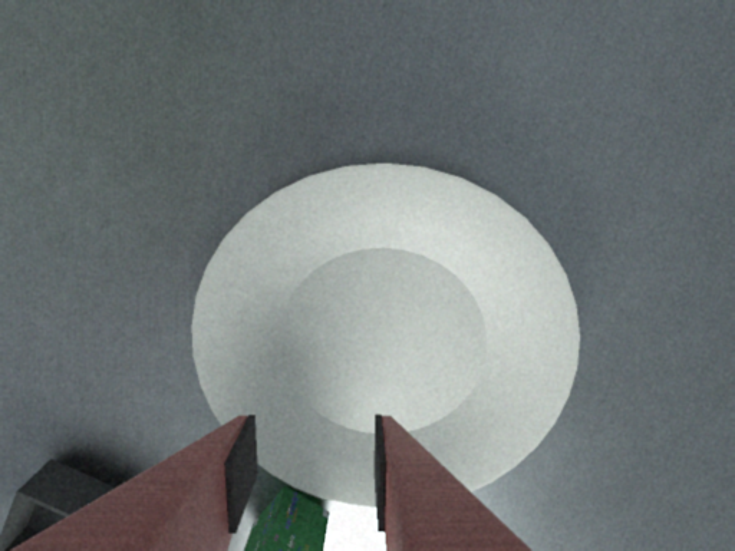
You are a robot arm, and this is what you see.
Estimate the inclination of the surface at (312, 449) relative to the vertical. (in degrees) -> 69
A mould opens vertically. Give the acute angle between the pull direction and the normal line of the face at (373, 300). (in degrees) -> 0
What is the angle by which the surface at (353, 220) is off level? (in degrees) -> 20
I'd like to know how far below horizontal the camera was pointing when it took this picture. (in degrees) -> 71
